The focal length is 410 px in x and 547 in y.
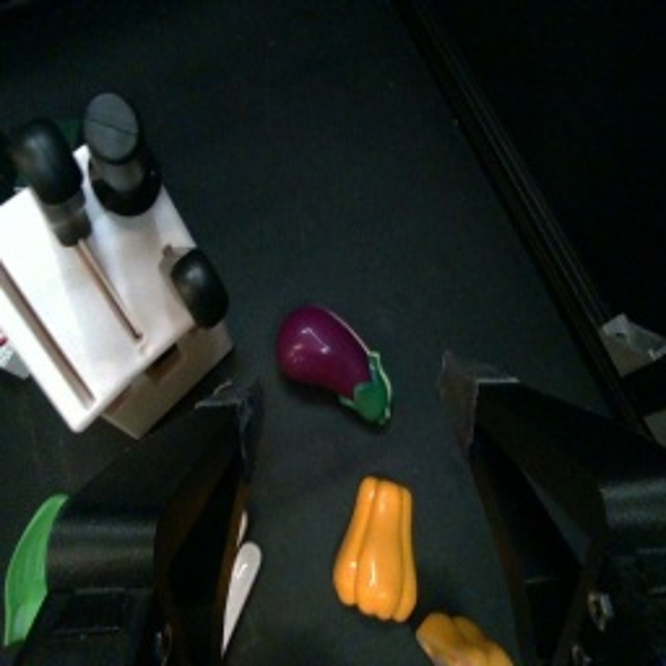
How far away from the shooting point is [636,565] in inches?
2.78

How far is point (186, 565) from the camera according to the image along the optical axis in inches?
4.14

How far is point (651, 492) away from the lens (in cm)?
7.2

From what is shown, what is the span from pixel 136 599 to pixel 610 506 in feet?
0.274

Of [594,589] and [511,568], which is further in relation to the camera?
[511,568]

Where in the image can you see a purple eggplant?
(331,349)

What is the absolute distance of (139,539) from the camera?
0.231ft

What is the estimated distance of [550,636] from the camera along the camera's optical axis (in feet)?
0.321

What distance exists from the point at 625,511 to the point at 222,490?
9.5 cm

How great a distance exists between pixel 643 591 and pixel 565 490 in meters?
0.017

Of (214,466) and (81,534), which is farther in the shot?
(214,466)

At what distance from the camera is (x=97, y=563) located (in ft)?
0.230

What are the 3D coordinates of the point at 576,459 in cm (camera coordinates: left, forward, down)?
(-4.8, 8.0, 1.8)

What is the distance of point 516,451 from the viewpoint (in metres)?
0.100

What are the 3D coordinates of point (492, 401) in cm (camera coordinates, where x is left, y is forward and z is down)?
(-4.3, 10.9, 1.4)

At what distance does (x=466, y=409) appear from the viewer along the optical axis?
0.418 feet

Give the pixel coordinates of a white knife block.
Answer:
(92, 248)

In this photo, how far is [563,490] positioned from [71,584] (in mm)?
93

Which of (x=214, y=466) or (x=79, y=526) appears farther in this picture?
(x=214, y=466)
